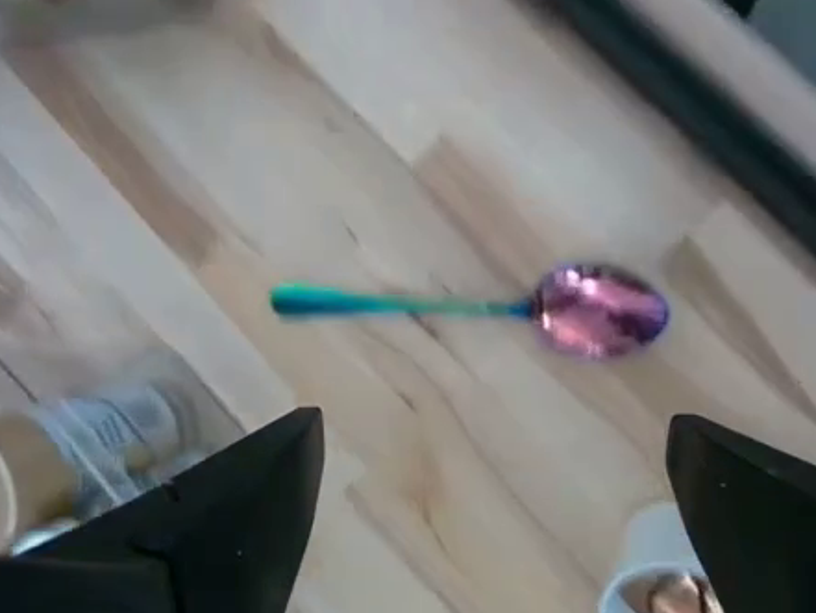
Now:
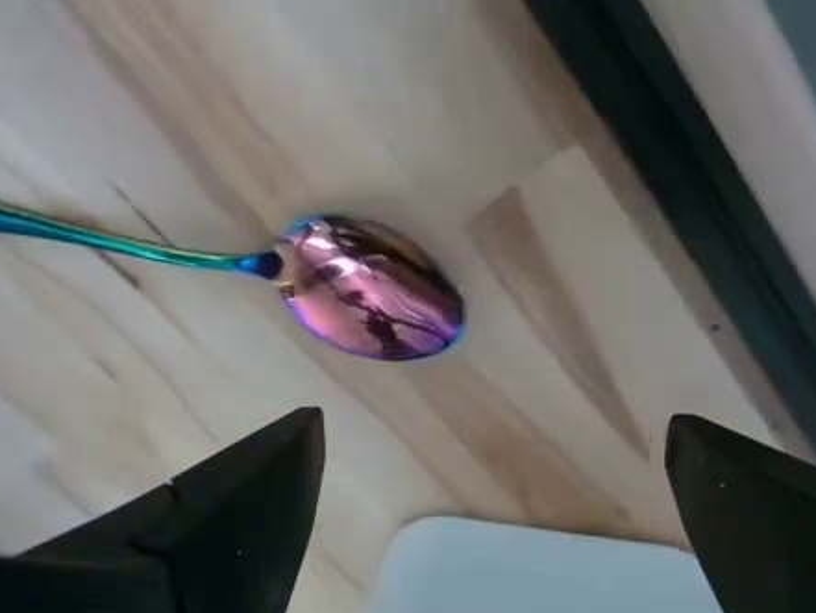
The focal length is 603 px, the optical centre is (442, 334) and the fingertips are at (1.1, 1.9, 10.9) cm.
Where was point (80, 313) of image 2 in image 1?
[396, 362]
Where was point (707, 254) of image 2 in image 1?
out of view
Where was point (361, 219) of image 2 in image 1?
[587, 268]
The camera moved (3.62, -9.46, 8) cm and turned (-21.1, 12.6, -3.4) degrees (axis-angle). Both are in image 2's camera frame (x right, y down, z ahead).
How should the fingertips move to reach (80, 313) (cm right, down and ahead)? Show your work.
Same point in image 1: (396, 362)
Lens distortion: small
Without the rotation = (396, 362) rotated by (21.1, -12.6, 3.4) degrees = (255, 121)
Shift in y = 121 - 313 = -192 px
Pixels from centre = 121 - 334 = -213 px
Depth = (focal length * move down - pixels from centre * move ahead) / shift = (603 * (-9.46) - (-213) * 8) / (-192) = (-5704.38 - (-1704)) / (-192) = -4000.38 / (-192) = 20.8 cm
Right of the camera = (x - centre x) * depth / focal length = (80 - 442) * 20.8 / 603 = -12.5 cm
Down from the camera = (y - centre y) * depth / focal length = (313 - 334) * 20.8 / 603 = -0.7 cm
Offset = (right, down, depth) - fingertips = (-12.5, -0.7, 20.8) - (1.1, 1.9, 10.9) = (-13.6, -2.6, 9.9) cm
Between the fingers? no
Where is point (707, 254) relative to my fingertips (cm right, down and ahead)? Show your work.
Same point in image 1: out of view, so can't triangulate
Depth ~ 16.9 cm
Right of the camera = (x - centre x) * depth / focal length = (707 - 442) * 16.9 / 603 = 7.4 cm
Down from the camera = (y - centre y) * depth / focal length = (254 - 334) * 16.9 / 603 = -2.2 cm
Offset = (right, down, depth) - fingertips = (7.4, -2.2, 16.9) - (1.1, 1.9, 10.9) = (6.3, -4.1, 6.0) cm
Between the fingers? no
